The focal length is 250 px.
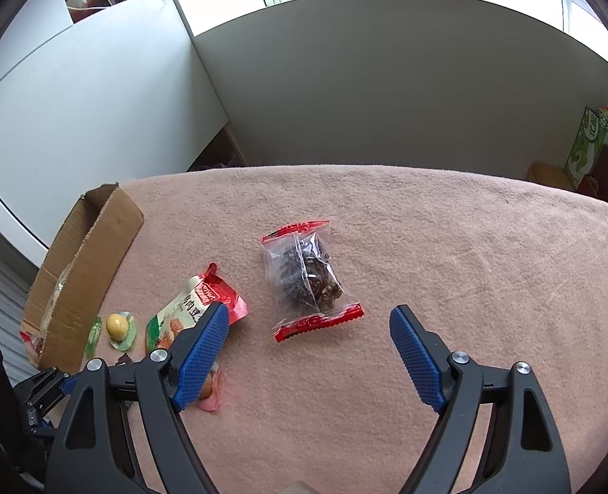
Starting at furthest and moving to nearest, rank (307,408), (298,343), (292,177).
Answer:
(292,177) → (298,343) → (307,408)

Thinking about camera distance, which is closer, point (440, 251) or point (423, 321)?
point (423, 321)

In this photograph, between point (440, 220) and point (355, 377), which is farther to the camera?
point (440, 220)

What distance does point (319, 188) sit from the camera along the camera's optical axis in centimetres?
21.9

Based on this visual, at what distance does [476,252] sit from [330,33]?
549 millimetres

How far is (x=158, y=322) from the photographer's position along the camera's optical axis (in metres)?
0.178

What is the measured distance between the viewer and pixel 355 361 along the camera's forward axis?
0.134 meters

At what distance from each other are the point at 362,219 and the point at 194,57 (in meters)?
0.680

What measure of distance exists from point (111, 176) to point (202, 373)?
0.498 m

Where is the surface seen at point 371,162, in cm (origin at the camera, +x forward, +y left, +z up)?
(68.0, -20.0, 24.9)

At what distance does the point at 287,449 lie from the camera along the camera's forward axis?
0.109 m

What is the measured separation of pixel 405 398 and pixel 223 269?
0.537 feet

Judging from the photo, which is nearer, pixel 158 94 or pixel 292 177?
pixel 292 177

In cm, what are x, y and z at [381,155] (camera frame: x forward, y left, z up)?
(64.8, -22.4, 26.1)

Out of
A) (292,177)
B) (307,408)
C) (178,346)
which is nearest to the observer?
(178,346)

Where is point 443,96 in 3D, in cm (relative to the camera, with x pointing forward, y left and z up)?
(43.9, -33.4, 35.9)

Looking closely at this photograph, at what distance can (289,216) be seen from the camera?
0.209m

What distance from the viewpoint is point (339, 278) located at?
166 mm

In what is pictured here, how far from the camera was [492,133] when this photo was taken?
0.454 metres

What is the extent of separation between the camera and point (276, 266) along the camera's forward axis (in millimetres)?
157

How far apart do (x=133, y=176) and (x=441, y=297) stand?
0.576 metres

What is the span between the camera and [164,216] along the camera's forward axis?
260 millimetres

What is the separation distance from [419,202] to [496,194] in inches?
3.13
